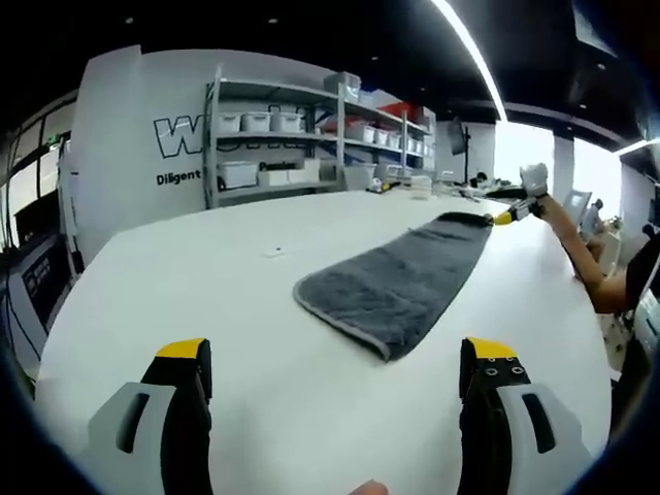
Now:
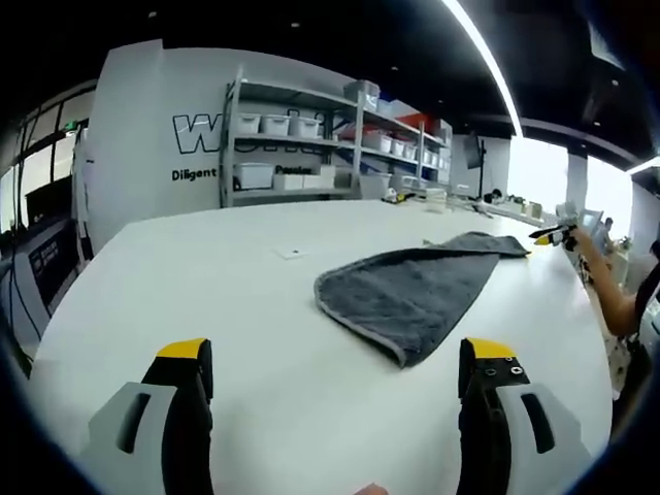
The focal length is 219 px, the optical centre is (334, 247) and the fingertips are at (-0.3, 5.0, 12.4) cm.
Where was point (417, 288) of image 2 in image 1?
[400, 278]
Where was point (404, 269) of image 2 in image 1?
[387, 259]
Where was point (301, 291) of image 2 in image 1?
[285, 289]
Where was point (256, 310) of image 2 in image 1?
[241, 312]
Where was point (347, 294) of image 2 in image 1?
[328, 289]
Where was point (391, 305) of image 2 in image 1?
[374, 298]
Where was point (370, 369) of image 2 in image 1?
[356, 365]
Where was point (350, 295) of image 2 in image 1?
[332, 290]
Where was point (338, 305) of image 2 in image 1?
[320, 301]
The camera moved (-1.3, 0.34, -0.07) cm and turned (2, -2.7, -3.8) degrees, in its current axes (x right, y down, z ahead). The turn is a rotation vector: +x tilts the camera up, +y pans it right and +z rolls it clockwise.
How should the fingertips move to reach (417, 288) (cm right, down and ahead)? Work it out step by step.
In image 1: (400, 278)
Lens distortion: small
With the camera's turn undone = (400, 278) rotated by (-2, 2.7, 3.8) degrees = (409, 291)
Shift in x = 409 - 417 = -8 px, too small to triangulate
Depth ≈ 29.6 cm
Right of the camera ≈ 11.9 cm
Down from the camera ≈ 5.9 cm
From the fingertips = (right, down, depth) - fingertips = (11.9, 5.9, 29.6) - (-0.3, 5.0, 12.4) = (12.2, 0.9, 17.2) cm
Between the fingers? no
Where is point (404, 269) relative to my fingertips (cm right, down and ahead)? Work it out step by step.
In image 1: (387, 259)
Lens distortion: small
With the camera's turn undone = (387, 259) rotated by (-2, 2.7, 3.8) degrees = (397, 271)
Shift in x = 397 - 404 = -7 px, too small to triangulate
Depth ≈ 35.2 cm
Right of the camera ≈ 11.7 cm
Down from the camera ≈ 3.8 cm
From the fingertips = (right, down, depth) - fingertips = (11.7, 3.8, 35.2) - (-0.3, 5.0, 12.4) = (12.0, -1.2, 22.8) cm
Between the fingers? no
